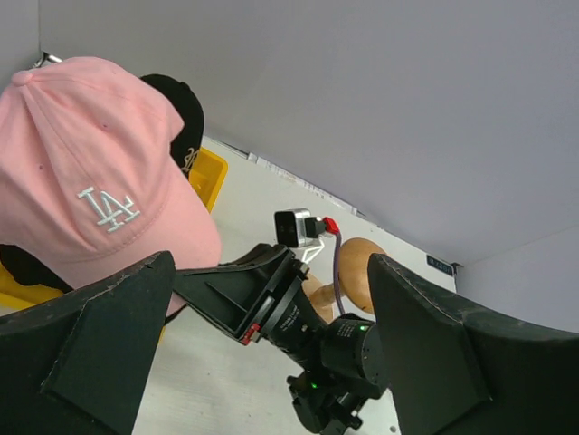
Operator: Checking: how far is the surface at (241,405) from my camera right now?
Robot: The distance from the camera to the surface at (241,405) is 56.9 cm.
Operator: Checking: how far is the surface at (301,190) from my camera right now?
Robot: The distance from the camera to the surface at (301,190) is 85.6 cm.
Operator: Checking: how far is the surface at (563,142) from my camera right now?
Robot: The distance from the camera to the surface at (563,142) is 67.6 cm.
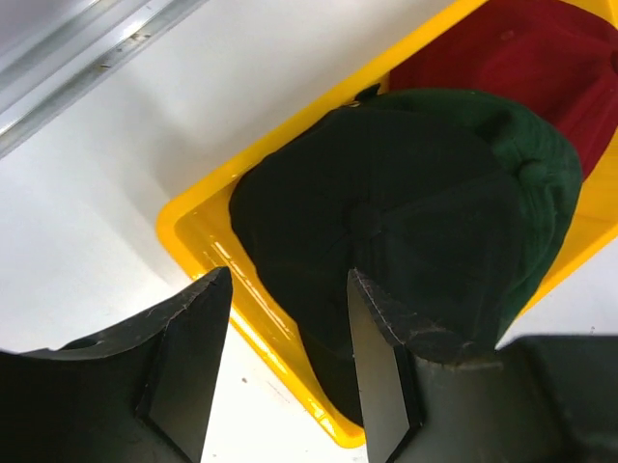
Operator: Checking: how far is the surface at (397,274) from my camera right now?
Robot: The distance from the camera to the surface at (397,274) is 19.4 cm.
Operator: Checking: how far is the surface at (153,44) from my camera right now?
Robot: The distance from the camera to the surface at (153,44) is 26.4 cm.
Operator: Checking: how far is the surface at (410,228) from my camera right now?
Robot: The distance from the camera to the surface at (410,228) is 19.1 cm.
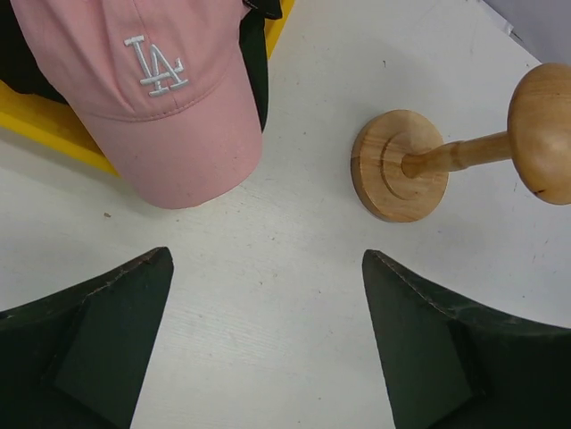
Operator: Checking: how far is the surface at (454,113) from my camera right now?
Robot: The distance from the camera to the surface at (454,113) is 53.7 cm.
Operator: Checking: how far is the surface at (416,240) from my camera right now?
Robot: The distance from the camera to the surface at (416,240) is 51.1 cm.
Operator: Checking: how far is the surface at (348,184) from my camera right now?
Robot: The distance from the camera to the surface at (348,184) is 46.8 cm.
